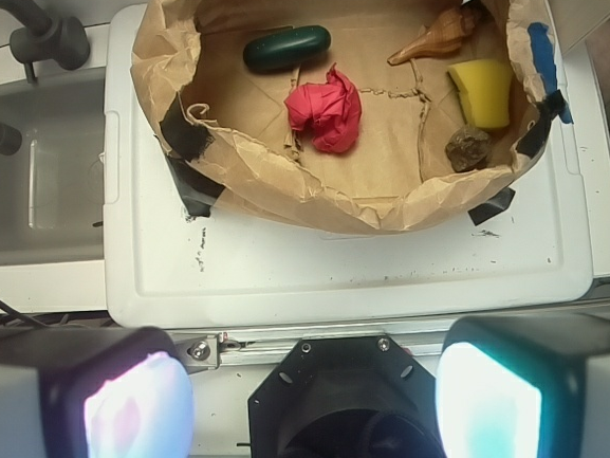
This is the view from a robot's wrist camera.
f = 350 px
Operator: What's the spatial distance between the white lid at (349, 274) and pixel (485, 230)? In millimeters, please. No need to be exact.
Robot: 123 millimeters.
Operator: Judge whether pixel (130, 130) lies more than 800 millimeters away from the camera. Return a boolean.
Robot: False
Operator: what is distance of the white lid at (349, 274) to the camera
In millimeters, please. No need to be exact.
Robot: 293 millimeters.
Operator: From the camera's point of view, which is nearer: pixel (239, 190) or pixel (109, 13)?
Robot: Pixel (239, 190).
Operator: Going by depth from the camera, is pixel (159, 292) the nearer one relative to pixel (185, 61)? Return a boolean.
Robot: False
